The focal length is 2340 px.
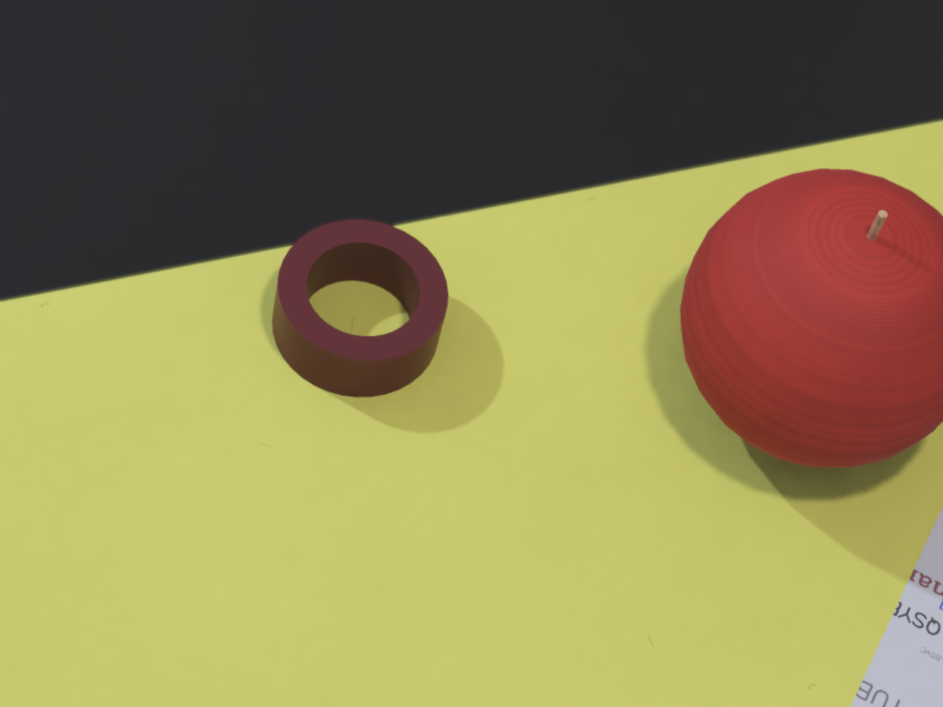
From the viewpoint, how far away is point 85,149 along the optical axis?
1748mm

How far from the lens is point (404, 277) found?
667 mm

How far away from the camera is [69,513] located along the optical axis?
2.042 feet

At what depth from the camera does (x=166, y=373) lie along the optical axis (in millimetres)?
651

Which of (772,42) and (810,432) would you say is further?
(772,42)

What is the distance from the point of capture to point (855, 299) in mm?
609

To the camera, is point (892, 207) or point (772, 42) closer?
point (892, 207)

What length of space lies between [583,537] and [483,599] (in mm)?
35

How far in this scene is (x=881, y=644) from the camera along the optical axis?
638mm

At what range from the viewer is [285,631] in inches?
24.12

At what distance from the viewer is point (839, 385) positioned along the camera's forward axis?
2.007 feet

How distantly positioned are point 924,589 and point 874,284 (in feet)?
0.31

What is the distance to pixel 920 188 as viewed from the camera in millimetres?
731

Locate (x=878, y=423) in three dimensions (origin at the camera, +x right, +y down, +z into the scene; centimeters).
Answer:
(10.8, 1.9, 61.9)

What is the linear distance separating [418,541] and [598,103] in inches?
49.11

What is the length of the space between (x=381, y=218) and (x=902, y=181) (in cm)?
104.5

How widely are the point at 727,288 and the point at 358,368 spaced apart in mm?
104

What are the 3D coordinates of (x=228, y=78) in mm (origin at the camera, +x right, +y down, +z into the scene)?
(-188, -213, 1807)

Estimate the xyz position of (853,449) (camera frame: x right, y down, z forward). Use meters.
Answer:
(0.103, 0.026, 0.628)

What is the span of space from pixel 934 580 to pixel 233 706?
199mm
